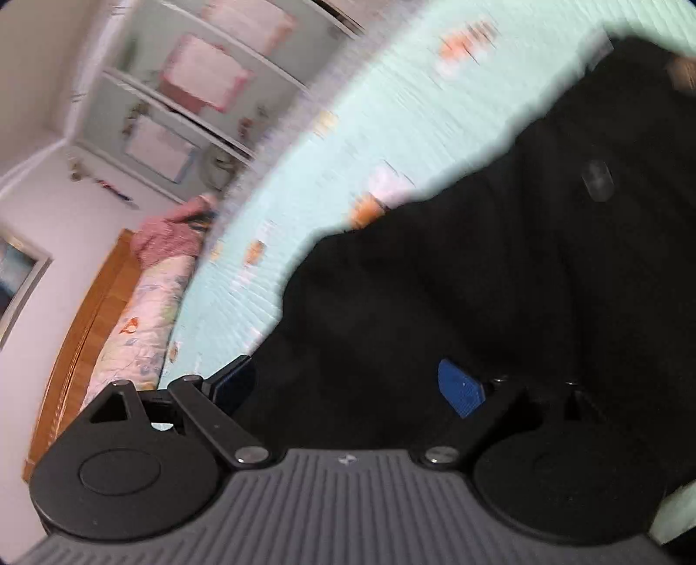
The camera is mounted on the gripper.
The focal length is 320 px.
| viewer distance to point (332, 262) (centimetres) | 27.9 |
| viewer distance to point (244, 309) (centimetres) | 51.3 |
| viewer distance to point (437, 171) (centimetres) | 27.2 |
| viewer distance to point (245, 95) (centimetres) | 206.0 |
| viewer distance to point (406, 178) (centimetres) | 30.7 |
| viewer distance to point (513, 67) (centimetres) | 24.5 |
